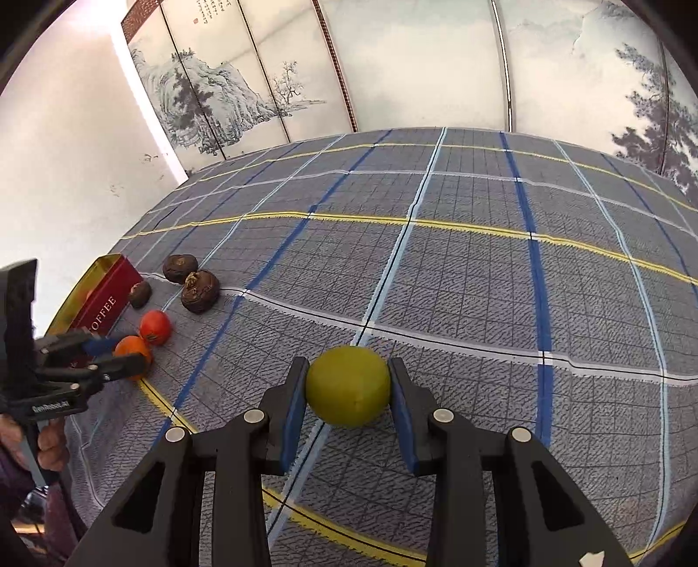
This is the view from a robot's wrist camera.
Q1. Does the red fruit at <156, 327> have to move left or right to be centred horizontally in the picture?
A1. right

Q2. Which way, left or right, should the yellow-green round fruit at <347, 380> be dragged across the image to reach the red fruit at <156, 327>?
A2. left

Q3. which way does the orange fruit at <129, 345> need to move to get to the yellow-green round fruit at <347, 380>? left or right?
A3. right

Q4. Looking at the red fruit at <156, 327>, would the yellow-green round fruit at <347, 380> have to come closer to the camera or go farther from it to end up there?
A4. farther

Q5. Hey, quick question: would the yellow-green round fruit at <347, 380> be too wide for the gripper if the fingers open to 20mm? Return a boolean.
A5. true

